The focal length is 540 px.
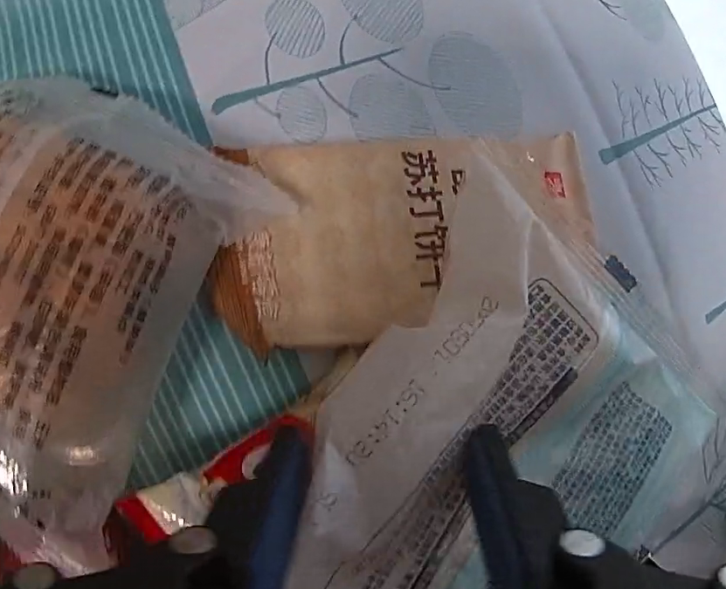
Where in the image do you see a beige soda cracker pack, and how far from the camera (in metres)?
[382, 248], 0.153 metres

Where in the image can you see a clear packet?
(31,284)

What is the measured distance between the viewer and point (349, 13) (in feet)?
0.55

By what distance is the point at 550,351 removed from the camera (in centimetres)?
11.1

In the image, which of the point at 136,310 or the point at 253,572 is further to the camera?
the point at 136,310

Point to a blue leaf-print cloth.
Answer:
(469,21)

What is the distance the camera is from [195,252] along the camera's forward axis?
0.13 meters

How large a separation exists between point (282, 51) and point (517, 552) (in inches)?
6.17

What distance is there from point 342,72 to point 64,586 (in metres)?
0.16

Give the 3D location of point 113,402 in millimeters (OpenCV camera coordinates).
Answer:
(-57, 24, 112)

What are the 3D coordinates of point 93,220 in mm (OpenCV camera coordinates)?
(-59, -16, 106)

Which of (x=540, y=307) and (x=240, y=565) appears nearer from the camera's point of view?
(x=240, y=565)

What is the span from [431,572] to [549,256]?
0.07m

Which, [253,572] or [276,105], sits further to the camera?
[276,105]

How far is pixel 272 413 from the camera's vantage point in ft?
0.52

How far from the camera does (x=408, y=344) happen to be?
107 mm

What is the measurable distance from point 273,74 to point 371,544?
139 millimetres

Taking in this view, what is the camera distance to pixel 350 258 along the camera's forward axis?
0.496 feet

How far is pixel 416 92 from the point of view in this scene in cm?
17.2

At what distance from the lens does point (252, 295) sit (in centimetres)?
14.4
